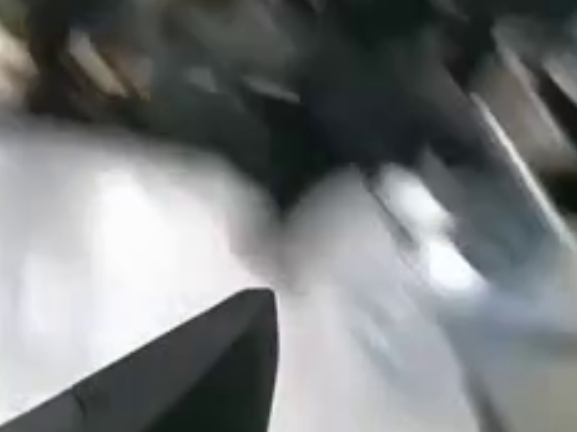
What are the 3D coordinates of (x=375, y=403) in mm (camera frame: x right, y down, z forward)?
(71, 149, 649)

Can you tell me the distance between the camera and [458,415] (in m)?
0.667

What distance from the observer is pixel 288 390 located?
24.84 inches

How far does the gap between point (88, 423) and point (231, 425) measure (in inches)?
0.86

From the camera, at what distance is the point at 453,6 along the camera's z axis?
37.7cm

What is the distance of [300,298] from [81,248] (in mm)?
180

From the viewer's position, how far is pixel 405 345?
67.1cm

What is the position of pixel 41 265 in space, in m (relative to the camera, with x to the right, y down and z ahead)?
(-0.180, 0.037, 0.645)

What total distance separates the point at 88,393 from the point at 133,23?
63.7 centimetres

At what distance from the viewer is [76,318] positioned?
2.033ft

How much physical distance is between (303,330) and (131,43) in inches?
10.91

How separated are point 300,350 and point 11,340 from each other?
0.211 meters

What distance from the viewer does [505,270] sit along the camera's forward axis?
59.9 cm

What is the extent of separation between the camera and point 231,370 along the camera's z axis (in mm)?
90

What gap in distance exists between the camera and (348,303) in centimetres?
69.7

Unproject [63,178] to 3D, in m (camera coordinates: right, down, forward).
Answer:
(-0.184, -0.032, 0.720)

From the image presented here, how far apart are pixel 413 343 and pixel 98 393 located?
1.989 ft

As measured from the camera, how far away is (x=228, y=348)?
0.292 ft
